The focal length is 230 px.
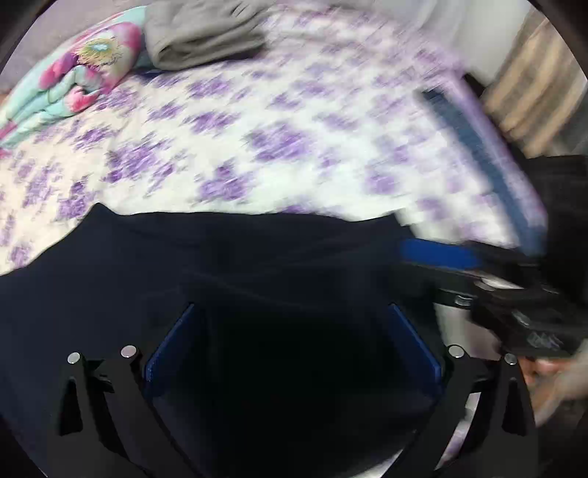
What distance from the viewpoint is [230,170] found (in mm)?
192

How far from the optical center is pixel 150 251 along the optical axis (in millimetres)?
127

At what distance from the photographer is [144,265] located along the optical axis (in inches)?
4.84

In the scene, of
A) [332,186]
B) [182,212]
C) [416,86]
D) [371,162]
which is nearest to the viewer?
[182,212]

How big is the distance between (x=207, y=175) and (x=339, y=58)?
454 millimetres

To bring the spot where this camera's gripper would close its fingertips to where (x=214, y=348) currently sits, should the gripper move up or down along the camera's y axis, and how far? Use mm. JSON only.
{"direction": "down", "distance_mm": 20}

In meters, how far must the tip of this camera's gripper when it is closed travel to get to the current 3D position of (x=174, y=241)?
0.085

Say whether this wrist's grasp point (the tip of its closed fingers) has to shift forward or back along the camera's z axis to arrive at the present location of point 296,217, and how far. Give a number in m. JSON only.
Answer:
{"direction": "forward", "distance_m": 0.036}

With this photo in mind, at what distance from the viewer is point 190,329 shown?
9.4cm

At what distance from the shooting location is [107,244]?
0.385 feet

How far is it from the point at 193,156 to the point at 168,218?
0.270 feet

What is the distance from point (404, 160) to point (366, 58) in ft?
1.289

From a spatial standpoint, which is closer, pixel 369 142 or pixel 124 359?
pixel 124 359

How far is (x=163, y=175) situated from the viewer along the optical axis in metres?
0.175

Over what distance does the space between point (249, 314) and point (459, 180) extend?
348 mm

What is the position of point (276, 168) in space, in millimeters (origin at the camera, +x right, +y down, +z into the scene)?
(-14, -68, 202)

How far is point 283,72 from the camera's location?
0.306 meters

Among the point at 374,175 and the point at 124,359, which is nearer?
the point at 124,359

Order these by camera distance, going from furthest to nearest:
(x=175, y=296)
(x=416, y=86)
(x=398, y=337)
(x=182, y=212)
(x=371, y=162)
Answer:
1. (x=416, y=86)
2. (x=371, y=162)
3. (x=182, y=212)
4. (x=175, y=296)
5. (x=398, y=337)

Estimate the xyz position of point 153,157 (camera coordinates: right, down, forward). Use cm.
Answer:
(-13.8, -8.4, 18.2)

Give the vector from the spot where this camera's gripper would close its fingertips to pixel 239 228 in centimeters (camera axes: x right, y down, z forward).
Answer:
(-3.5, -4.4, 1.9)

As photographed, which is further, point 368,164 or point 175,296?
point 368,164

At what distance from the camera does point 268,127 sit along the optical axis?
227 millimetres

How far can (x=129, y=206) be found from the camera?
15.5 cm

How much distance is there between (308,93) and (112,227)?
0.983ft

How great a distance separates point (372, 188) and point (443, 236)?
0.311ft

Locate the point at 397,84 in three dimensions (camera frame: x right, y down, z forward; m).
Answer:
(0.255, -0.381, 0.405)
